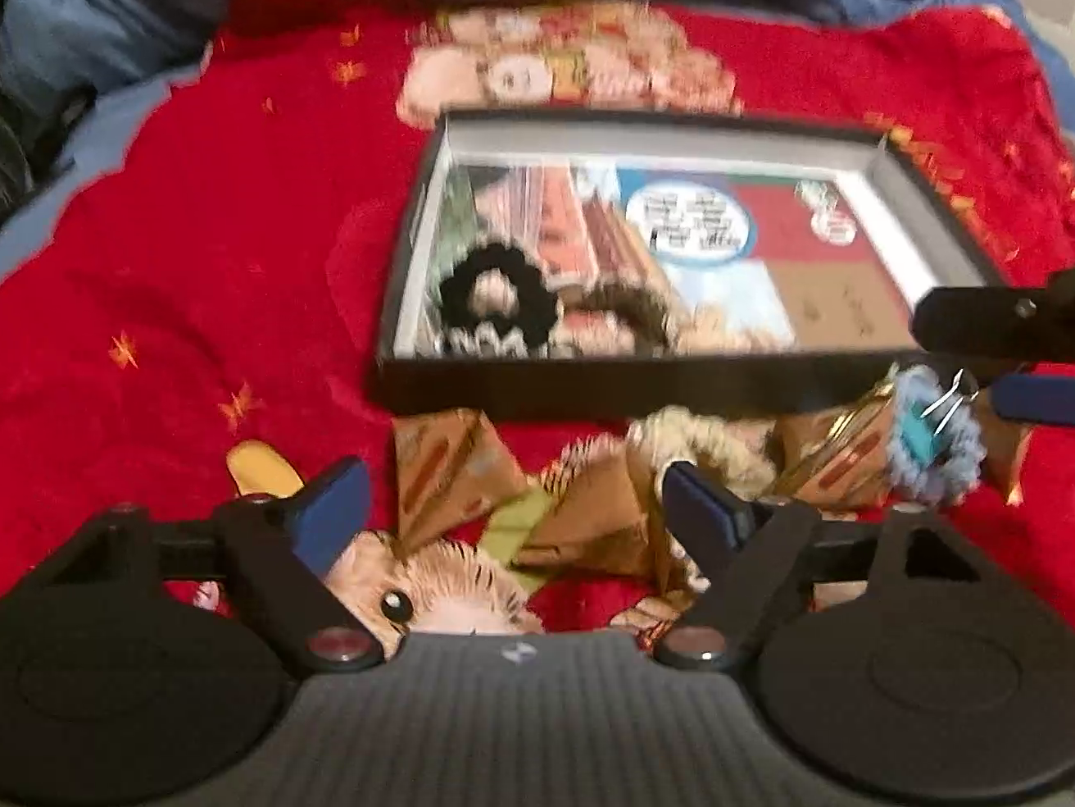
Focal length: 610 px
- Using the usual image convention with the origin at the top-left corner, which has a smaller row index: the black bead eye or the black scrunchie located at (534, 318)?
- the black scrunchie
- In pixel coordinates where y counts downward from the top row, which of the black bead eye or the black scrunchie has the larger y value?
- the black bead eye
